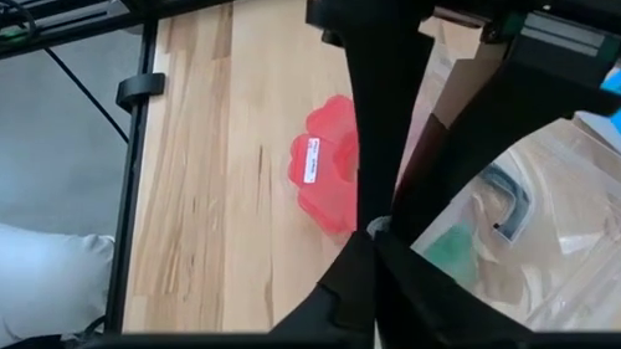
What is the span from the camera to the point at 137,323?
1.170ft

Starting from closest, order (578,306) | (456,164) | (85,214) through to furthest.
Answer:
(456,164) < (578,306) < (85,214)

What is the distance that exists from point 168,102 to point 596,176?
1.344ft

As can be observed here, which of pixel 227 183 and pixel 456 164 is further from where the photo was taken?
pixel 227 183

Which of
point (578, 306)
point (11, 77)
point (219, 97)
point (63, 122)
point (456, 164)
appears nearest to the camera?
point (456, 164)

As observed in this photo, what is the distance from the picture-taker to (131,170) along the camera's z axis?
1.397 ft

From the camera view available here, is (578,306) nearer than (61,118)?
Yes

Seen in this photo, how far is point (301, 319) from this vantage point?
6.1 centimetres

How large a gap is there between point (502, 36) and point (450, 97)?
24 mm

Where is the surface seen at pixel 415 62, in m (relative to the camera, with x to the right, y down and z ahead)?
(0.025, -0.026, 0.095)

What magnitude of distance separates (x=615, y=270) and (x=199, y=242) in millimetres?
330

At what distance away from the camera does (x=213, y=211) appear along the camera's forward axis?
1.244 ft

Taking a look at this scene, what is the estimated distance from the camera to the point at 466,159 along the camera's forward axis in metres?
0.106

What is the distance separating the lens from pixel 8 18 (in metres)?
0.551

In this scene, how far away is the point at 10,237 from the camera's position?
580mm

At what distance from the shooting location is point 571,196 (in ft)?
0.964

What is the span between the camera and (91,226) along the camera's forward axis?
1420mm

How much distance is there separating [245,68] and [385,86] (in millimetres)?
357

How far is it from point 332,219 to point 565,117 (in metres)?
0.230

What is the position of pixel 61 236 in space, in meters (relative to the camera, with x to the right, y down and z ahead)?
(-0.358, 0.090, 0.592)

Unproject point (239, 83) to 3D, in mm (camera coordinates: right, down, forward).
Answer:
(-74, -95, 430)

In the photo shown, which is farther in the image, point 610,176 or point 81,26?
point 81,26

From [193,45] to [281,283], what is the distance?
11.63 inches
